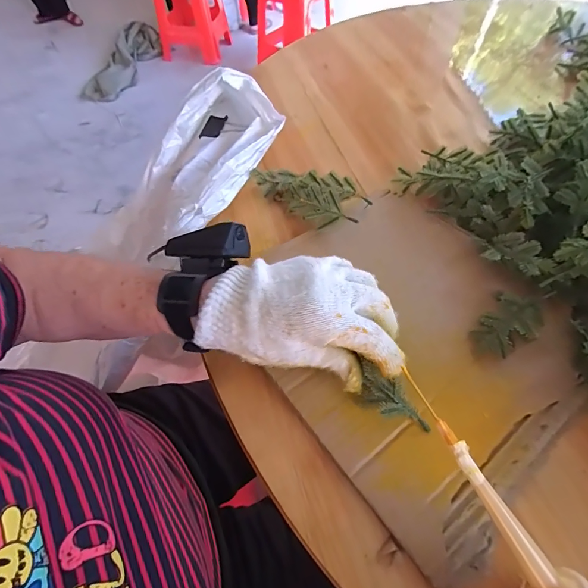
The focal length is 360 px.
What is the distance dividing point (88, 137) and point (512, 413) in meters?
2.026

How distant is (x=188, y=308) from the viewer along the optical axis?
25.8 cm

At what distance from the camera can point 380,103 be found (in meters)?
0.525

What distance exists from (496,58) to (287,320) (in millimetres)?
792

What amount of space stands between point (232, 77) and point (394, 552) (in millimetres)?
489

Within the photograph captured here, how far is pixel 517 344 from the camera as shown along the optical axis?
30.6 centimetres

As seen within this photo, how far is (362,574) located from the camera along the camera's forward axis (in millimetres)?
226

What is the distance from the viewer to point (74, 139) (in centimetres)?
170.8

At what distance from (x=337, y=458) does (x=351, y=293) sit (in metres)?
0.120

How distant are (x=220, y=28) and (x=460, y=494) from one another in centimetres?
270.4

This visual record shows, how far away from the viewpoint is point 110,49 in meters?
2.100

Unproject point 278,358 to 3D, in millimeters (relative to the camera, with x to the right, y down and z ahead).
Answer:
(-11, 45, 249)

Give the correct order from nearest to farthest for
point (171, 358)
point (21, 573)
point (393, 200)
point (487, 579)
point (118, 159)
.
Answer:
1. point (21, 573)
2. point (487, 579)
3. point (393, 200)
4. point (171, 358)
5. point (118, 159)

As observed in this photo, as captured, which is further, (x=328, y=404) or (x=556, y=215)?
(x=556, y=215)

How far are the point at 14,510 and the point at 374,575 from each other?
0.683 feet

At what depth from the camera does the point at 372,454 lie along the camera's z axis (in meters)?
0.258

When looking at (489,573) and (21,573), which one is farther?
(489,573)

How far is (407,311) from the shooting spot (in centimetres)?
32.6

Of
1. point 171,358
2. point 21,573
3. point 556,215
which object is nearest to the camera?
point 21,573

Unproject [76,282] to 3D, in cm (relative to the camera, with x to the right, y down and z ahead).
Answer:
(-17.5, -0.9, 28.7)

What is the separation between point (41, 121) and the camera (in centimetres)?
176.8

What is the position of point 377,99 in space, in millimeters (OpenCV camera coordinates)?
(124, -289, 530)
